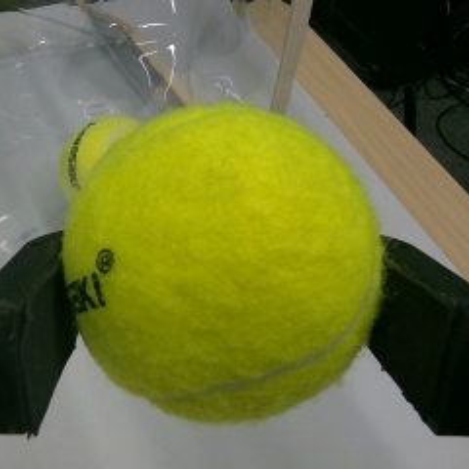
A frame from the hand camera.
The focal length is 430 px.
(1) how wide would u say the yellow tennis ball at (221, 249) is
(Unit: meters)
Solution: Just about 0.06 meters.
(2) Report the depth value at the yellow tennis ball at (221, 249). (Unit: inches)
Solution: Close to 3 inches.
